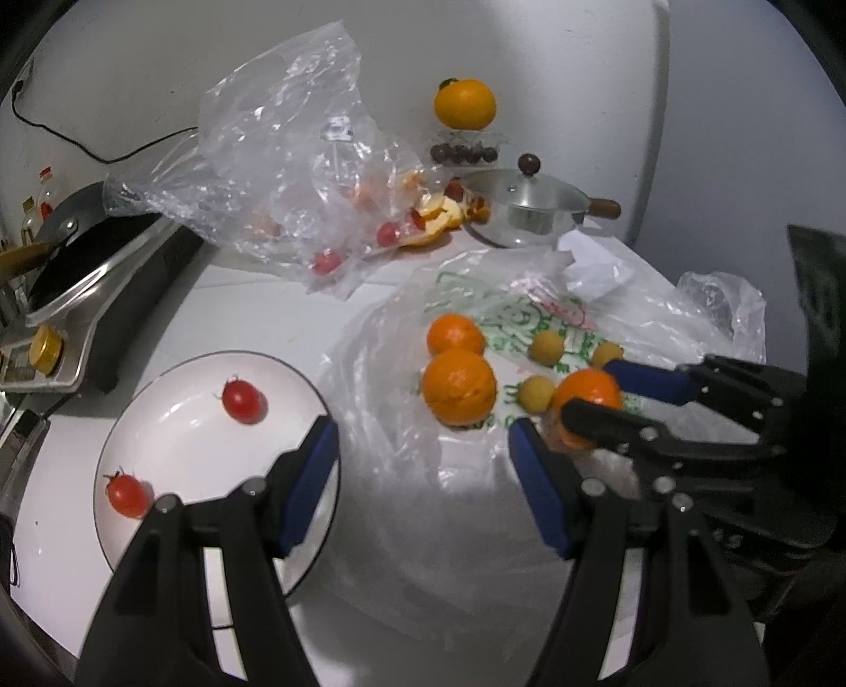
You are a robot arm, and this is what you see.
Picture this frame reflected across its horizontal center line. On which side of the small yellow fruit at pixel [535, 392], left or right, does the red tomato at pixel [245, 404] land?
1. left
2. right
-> 1
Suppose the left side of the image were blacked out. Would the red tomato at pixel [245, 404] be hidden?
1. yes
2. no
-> 1
